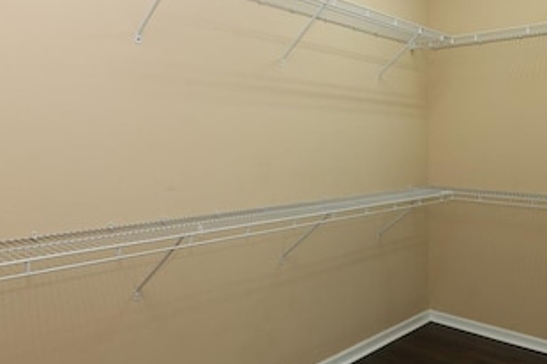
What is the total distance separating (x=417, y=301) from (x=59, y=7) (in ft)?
9.20

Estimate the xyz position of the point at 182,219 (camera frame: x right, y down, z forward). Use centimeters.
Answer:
(-36, 14, 185)

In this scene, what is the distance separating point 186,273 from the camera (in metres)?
1.88

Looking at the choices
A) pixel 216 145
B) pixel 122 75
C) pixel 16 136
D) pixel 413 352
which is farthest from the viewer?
pixel 413 352

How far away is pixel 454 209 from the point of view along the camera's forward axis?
131 inches

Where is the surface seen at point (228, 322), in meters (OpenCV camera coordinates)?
(-0.20, 0.58, 2.08)

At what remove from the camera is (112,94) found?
1582 millimetres

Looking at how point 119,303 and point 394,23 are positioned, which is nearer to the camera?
point 119,303

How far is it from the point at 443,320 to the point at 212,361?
1921 millimetres

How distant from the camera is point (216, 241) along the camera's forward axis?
1.82 meters

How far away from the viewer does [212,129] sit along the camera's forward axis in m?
1.94

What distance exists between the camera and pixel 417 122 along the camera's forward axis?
3242mm

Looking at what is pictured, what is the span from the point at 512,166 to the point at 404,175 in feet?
1.95

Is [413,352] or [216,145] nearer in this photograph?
[216,145]

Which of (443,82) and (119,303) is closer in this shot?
(119,303)

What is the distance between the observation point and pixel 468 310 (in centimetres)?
330

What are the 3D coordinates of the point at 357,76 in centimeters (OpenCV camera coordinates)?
(45, -59, 271)

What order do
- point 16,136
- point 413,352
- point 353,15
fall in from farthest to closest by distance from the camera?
1. point 413,352
2. point 353,15
3. point 16,136

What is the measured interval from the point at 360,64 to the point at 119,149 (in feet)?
5.25

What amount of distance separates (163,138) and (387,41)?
1.73 m

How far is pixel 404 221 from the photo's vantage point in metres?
3.18

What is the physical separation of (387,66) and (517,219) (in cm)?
119

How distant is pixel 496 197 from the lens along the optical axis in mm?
3063
